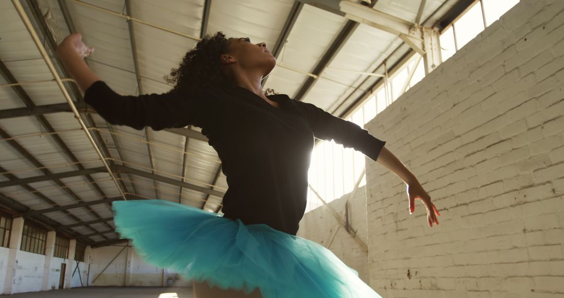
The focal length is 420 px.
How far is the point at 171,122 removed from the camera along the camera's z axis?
38.5 inches

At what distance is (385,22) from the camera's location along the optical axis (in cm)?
474

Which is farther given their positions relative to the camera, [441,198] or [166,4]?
[166,4]

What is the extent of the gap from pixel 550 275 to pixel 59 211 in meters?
18.3

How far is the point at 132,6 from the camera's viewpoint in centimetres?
564

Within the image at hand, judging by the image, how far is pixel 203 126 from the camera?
3.45 feet

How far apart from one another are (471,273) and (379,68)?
144 inches

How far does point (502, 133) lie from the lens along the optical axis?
9.81 ft

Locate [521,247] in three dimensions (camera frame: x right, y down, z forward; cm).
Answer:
(158, 64, 278)

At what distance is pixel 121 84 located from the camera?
805cm

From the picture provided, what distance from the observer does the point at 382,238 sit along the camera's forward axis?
4.43 meters

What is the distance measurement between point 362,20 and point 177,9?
96.5 inches

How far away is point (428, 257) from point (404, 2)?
2.77m

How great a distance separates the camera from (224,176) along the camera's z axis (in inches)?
480

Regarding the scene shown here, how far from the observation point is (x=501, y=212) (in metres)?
2.97

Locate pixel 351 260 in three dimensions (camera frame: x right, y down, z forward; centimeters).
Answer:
(113, 183, 693)

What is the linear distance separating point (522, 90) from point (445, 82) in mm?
865

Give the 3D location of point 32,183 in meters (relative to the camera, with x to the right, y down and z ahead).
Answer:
(-7.84, 1.09, 13.26)

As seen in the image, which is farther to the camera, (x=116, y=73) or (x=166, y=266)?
(x=116, y=73)

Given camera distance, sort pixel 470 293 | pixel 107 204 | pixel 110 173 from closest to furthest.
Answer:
pixel 470 293, pixel 110 173, pixel 107 204

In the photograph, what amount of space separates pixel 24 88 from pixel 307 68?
217 inches

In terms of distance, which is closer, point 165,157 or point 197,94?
point 197,94

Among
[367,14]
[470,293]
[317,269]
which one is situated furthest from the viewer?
[367,14]
